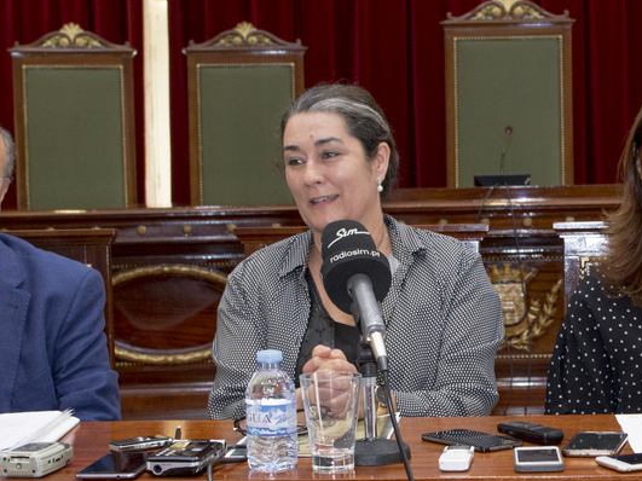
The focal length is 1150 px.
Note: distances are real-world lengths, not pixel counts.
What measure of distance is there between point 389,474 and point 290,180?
2.77 feet

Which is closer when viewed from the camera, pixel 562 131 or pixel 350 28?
pixel 562 131

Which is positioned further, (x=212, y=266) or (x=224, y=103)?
(x=224, y=103)

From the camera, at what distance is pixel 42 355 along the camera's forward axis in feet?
6.60

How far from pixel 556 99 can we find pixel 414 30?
1.31 meters

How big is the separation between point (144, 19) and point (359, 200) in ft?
15.4

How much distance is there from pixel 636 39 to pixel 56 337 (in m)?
4.46

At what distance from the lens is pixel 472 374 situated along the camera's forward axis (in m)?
1.88

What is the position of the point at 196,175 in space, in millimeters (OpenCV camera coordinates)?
(-526, -280, 5181)

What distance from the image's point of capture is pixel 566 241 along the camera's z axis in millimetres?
2380

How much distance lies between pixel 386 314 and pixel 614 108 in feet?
13.8

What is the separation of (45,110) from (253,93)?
876 mm

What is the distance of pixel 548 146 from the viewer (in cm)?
492

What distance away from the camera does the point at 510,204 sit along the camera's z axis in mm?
3842

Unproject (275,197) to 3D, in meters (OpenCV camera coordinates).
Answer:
(-0.19, -0.19, 5.16)

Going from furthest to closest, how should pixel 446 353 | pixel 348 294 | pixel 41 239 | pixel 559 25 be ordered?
1. pixel 559 25
2. pixel 41 239
3. pixel 446 353
4. pixel 348 294

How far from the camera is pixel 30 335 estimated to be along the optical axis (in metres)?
2.01

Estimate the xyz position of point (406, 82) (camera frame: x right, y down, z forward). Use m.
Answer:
(0.46, -0.82, 6.04)

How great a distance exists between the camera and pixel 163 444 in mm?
1414

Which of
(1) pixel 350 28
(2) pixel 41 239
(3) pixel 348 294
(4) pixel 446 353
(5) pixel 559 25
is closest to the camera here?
(3) pixel 348 294

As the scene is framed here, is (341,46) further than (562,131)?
Yes

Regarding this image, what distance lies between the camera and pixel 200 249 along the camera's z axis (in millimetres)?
4125

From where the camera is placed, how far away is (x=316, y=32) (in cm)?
609
